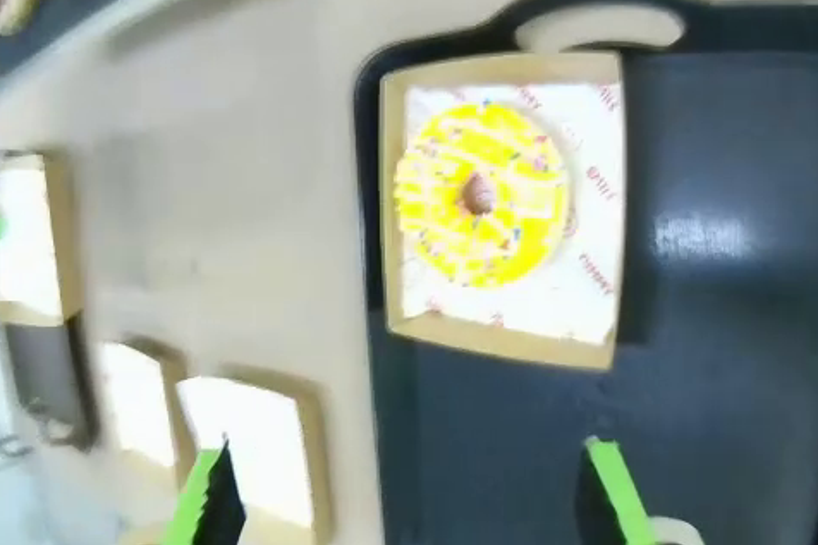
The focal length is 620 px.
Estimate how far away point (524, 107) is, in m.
0.285
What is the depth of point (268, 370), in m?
0.489
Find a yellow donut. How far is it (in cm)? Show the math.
Location: (480, 179)
Edges: (421, 133), (545, 257)
Size in pixels = √((545 − 421)² + (257 − 133)²) = 175 px
Real size ≈ 8.9 cm
Distance = focal length × real size / size in pixels = 620 × 8.9 / 175 = 31.5 cm
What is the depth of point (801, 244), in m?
0.244
